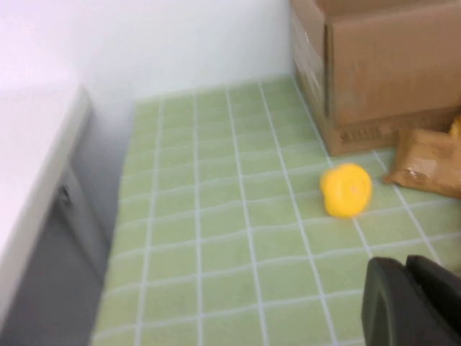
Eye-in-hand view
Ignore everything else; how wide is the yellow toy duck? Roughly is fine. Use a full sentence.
The width of the yellow toy duck is 4cm.
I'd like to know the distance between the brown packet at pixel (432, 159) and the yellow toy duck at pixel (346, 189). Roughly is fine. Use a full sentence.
The vector from the brown packet to the yellow toy duck has a length of 8cm.
